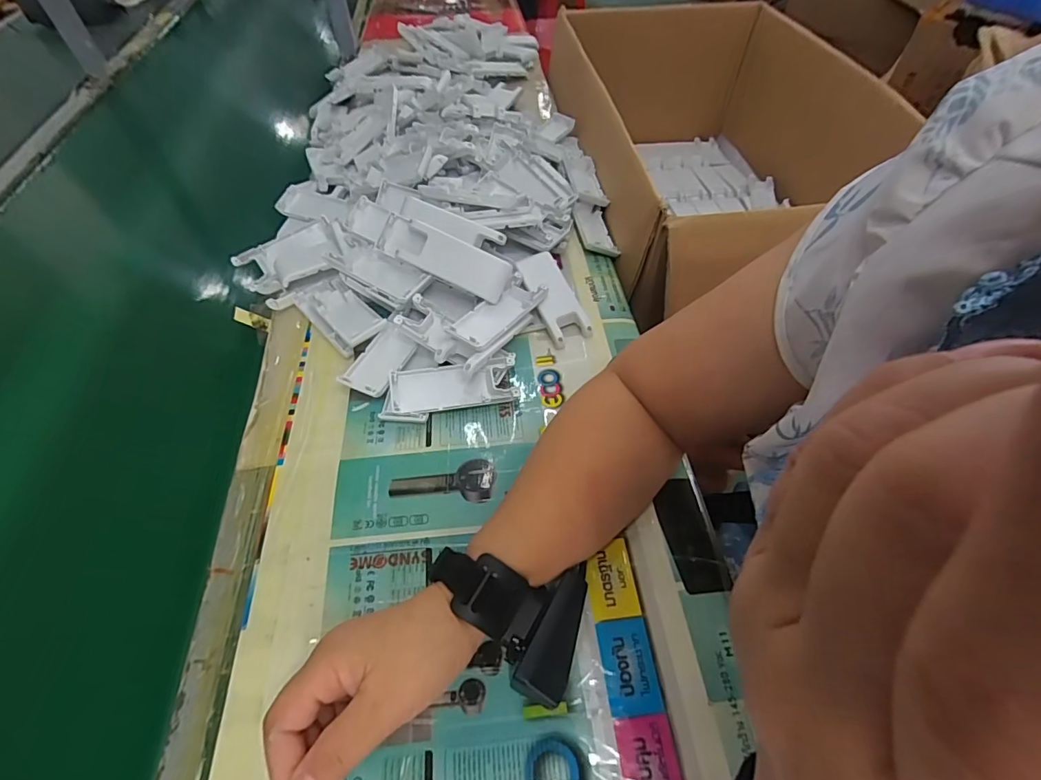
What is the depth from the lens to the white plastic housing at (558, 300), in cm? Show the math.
Edge pixels: (519, 260), (563, 346)
True size parallel to the image plane ≈ 9.2 cm
Size in pixels = √((563 - 519)² + (346 - 260)²) = 97 px
Focal length ≈ 480 px
Depth = focal length × true size / size in pixels = 480 × 9.2 / 97 = 45.5 cm
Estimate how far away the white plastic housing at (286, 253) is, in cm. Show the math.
Edge pixels: (241, 284), (337, 243)
True size parallel to the image plane ≈ 10.8 cm
Size in pixels = √((337 - 241)² + (284 - 243)²) = 104 px
Depth = focal length × true size / size in pixels = 480 × 10.8 / 104 = 49.8 cm
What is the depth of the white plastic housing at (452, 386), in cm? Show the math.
Edge pixels: (386, 410), (516, 386)
True size parallel to the image plane ≈ 11.3 cm
Size in pixels = √((516 - 386)² + (410 - 386)²) = 132 px
Depth = focal length × true size / size in pixels = 480 × 11.3 / 132 = 41.1 cm
